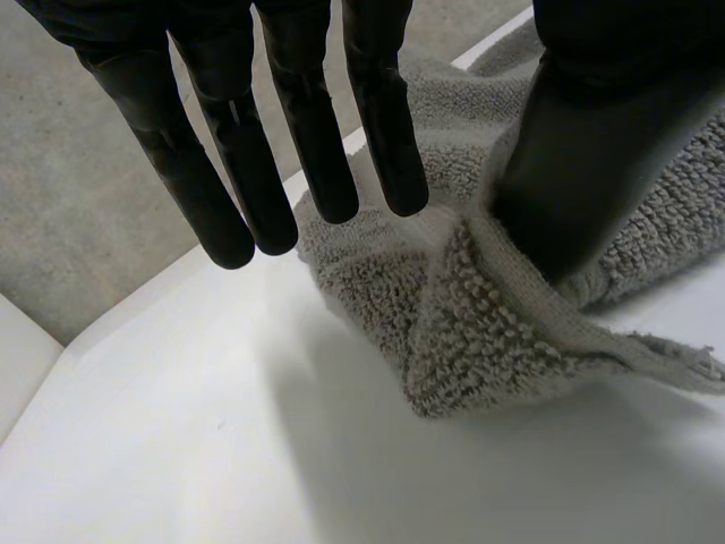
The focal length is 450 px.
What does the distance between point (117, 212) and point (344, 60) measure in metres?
0.353

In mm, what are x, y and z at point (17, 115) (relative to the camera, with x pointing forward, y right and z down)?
(492, -386, -179)

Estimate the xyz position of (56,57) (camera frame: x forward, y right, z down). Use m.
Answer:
(0.488, -0.341, -0.242)

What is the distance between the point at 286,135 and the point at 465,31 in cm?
30.2

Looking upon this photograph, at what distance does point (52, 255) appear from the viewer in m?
0.541

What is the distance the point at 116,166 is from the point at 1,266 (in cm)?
18.0

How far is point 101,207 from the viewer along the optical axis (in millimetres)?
544

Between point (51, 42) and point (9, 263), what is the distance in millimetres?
259

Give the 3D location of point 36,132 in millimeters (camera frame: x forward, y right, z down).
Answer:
(501, -372, -164)

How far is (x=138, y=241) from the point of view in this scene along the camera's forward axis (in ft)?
1.867

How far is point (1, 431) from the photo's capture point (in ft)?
1.259

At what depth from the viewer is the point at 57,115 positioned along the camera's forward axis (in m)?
0.503

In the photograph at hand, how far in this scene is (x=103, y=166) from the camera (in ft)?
1.747

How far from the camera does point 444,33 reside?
62.6 centimetres

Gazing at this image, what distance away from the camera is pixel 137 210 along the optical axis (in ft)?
1.832

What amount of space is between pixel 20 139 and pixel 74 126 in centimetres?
5.7

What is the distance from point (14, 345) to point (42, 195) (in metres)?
0.175

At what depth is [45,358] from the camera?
1.654 feet
